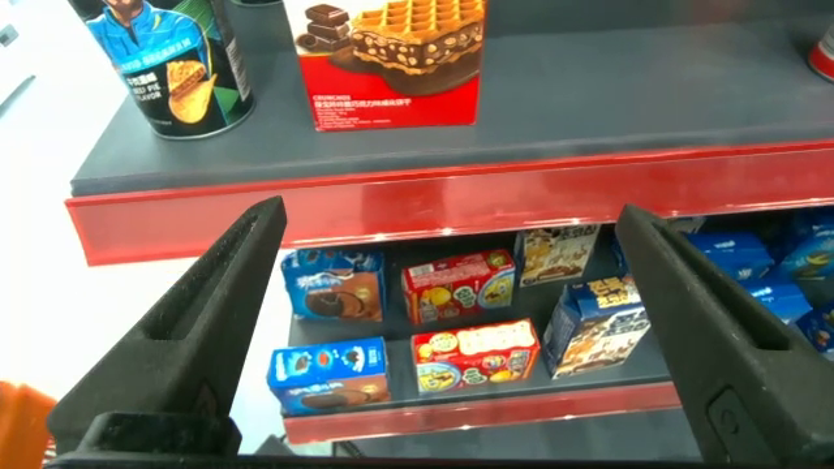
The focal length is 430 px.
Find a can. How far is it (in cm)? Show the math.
Location: (166, 41)
Edges: (120, 74), (234, 35)
Size in the image = √((234 - 120)² + (74 - 35)²) = 120 px
Actual size ≈ 6.1 cm
Depth = focal length · actual size / size in the image = 430 · 6.1 / 120 = 21.9 cm
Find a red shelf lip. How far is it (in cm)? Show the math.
Location: (426, 202)
Edges: (449, 167), (454, 233)
Size in the image = √((454 - 449)² + (233 - 167)²) = 66 px
Actual size ≈ 3.9 cm
Depth = focal length · actual size / size in the image = 430 · 3.9 / 66 = 25.4 cm
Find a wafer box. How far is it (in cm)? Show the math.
Location: (388, 52)
Edges: (301, 65), (480, 65)
Size in the image = 480 - 301 = 179 px
Actual size ≈ 9.3 cm
Depth = focal length · actual size / size in the image = 430 · 9.3 / 179 = 22.3 cm
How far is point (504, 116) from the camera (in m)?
0.26
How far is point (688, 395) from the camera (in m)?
0.09
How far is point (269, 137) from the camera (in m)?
0.25
